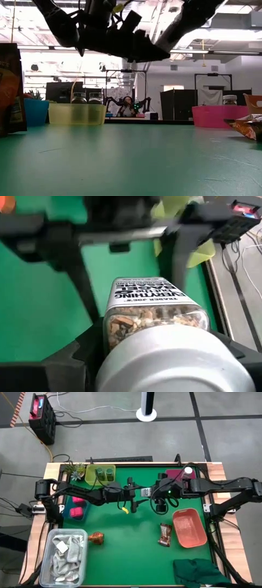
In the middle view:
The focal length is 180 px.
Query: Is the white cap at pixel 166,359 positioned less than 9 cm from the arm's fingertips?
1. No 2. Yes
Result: 2
